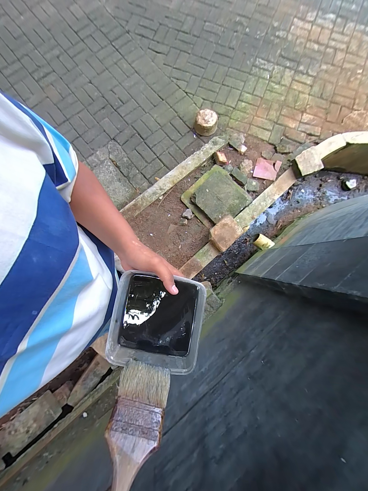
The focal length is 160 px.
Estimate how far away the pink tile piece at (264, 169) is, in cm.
157.3
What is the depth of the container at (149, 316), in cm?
29.8
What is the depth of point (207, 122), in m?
1.49
